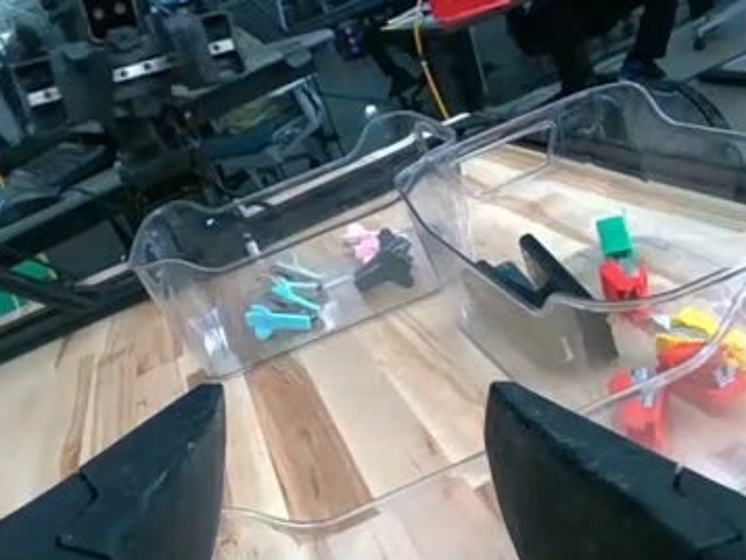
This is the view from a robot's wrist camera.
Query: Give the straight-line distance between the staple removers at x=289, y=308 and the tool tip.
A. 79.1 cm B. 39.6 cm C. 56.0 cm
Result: B
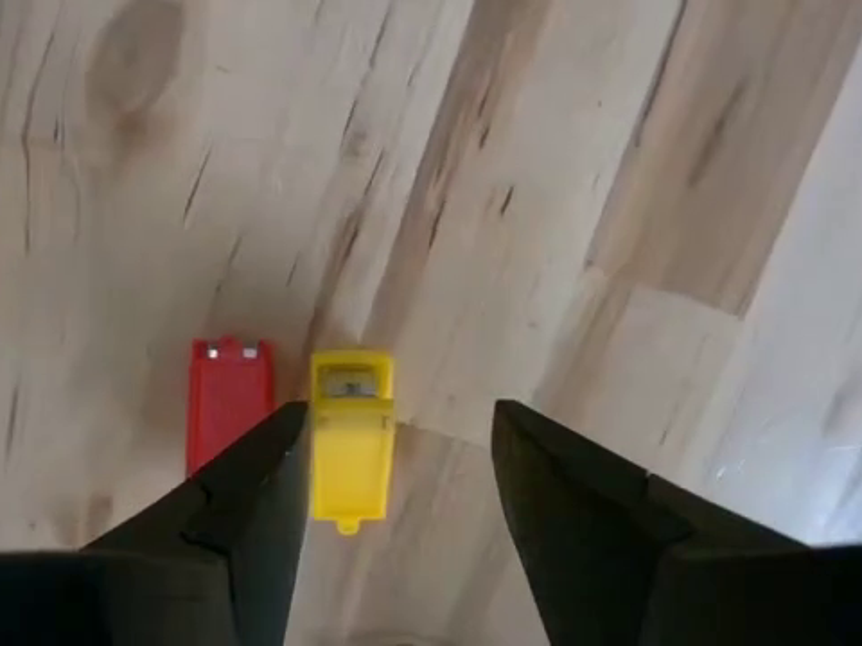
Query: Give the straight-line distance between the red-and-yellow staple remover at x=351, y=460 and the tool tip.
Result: 1.4 cm
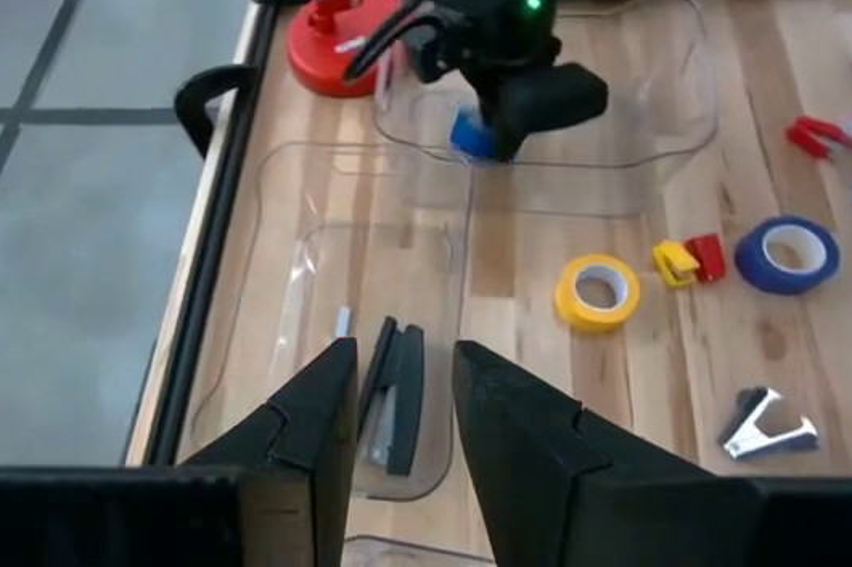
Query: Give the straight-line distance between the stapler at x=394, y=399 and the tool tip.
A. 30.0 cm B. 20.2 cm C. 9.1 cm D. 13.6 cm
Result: A
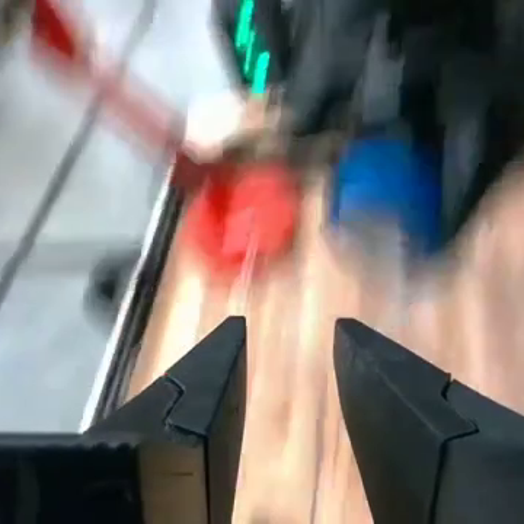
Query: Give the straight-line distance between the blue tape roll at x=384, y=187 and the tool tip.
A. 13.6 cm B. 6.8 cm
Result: A
